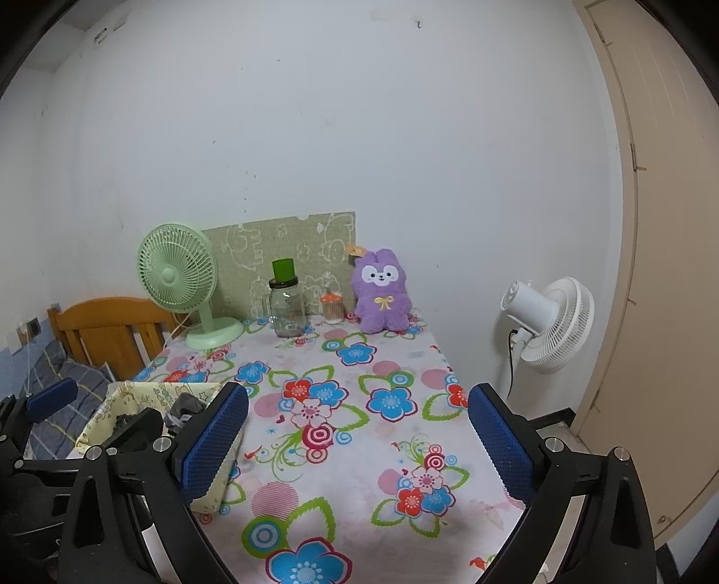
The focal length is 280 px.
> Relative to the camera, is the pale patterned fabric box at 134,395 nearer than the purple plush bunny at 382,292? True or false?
true
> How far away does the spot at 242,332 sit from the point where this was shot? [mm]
roughly 703 mm
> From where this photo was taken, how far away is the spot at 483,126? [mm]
roughly 614 mm
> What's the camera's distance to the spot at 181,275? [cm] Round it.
roughly 51 cm
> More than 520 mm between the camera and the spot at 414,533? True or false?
false
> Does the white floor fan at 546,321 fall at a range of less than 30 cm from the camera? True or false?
false
